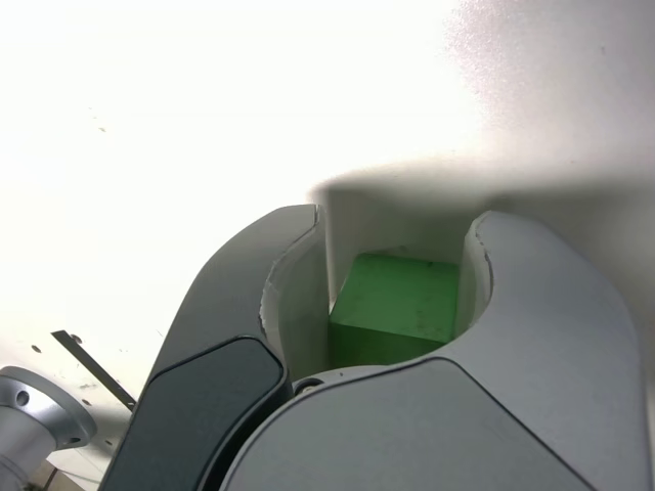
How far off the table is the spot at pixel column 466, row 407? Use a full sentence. Relative to the table, the height of the spot at pixel column 466, row 407 is 9.1 cm.
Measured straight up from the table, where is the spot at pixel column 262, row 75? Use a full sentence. The spot at pixel column 262, row 75 is 0.0 cm above the table.
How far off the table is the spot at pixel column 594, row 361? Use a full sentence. Measured up from the table, the spot at pixel column 594, row 361 is at 7.8 cm.
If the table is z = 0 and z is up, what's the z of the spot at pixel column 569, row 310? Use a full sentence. Relative to the table, the height of the spot at pixel column 569, row 310 is 6.7 cm.
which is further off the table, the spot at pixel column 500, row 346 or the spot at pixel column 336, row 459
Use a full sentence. Of the spot at pixel column 500, row 346 and the spot at pixel column 336, row 459, the spot at pixel column 336, row 459 is higher.
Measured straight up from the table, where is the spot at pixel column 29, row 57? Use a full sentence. Relative to the table, the height of the spot at pixel column 29, row 57 is 0.0 cm.
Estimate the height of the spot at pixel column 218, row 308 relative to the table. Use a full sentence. The spot at pixel column 218, row 308 is 7.8 cm above the table.
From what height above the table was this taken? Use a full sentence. The lens's height over the table is 12.7 cm.
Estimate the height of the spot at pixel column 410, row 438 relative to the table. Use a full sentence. The spot at pixel column 410, row 438 is 9.7 cm above the table.
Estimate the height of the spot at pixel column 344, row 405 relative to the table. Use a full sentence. The spot at pixel column 344, row 405 is 9.5 cm above the table.
